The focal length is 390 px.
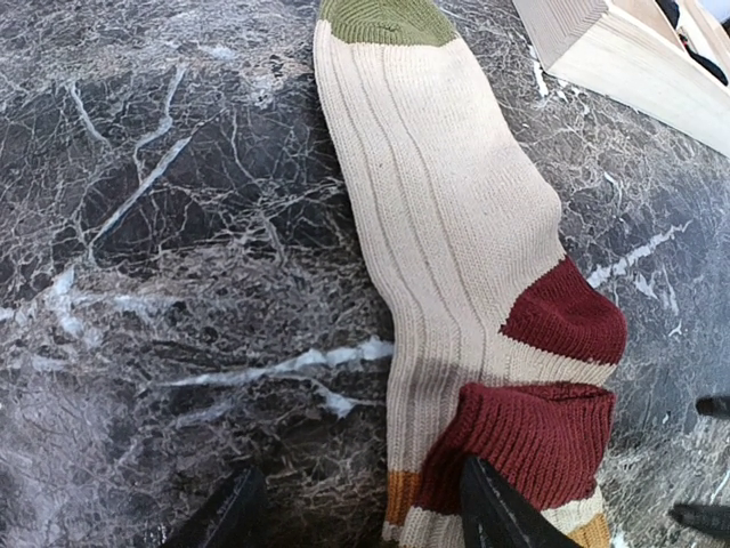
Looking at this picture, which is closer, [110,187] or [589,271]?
[110,187]

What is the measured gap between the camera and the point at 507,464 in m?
0.094

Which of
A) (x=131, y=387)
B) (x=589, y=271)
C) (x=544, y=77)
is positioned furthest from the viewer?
(x=544, y=77)

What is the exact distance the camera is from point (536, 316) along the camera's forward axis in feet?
0.384

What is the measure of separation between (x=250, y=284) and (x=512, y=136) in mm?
121

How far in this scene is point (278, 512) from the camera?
0.095 metres

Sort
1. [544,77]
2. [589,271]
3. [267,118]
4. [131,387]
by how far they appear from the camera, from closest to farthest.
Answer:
[131,387] < [267,118] < [589,271] < [544,77]

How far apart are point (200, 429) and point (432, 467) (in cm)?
6.4

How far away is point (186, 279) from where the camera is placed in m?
0.104

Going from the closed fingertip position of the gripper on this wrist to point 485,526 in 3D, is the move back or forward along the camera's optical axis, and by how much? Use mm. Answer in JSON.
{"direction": "back", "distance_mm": 32}

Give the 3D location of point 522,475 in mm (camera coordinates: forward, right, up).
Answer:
(96, 48, -58)

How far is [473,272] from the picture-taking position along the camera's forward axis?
12.0 centimetres

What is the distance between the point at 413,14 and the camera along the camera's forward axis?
0.469ft

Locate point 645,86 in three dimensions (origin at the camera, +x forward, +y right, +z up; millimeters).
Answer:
(165, 168, 110)

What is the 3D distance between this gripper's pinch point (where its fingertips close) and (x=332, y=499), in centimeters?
1.6

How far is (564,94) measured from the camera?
0.168 metres

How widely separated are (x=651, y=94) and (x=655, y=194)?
0.210 feet

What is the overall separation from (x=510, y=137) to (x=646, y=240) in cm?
9.5

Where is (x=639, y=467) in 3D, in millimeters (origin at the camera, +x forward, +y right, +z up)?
(130, 129, -87)

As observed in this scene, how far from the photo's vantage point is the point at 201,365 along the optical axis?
100mm

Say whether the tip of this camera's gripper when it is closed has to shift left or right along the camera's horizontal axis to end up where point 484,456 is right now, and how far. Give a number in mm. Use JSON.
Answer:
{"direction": "right", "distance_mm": 32}

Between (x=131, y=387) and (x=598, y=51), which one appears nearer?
(x=131, y=387)

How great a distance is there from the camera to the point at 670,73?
0.149 m

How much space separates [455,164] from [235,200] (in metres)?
0.075

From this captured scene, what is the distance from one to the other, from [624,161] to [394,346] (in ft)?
0.543

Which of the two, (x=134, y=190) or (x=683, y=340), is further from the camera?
(x=683, y=340)

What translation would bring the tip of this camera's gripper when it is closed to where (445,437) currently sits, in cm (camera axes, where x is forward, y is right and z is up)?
(0.3, 2.1, 1.1)
